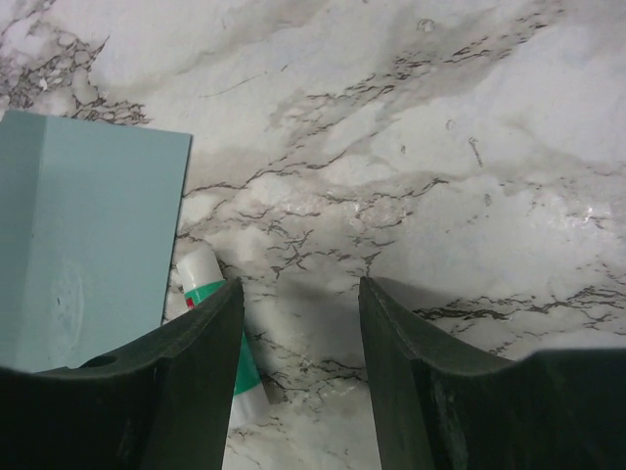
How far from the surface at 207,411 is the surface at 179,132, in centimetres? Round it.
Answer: Just about 14 cm.
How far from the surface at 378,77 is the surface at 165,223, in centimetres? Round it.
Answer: Just about 12 cm.
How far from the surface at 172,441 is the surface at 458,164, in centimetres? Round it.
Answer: Just about 12 cm.
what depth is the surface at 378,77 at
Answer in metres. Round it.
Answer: 0.15 m or so.
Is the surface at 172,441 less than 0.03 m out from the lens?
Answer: No
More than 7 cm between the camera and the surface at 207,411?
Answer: Yes
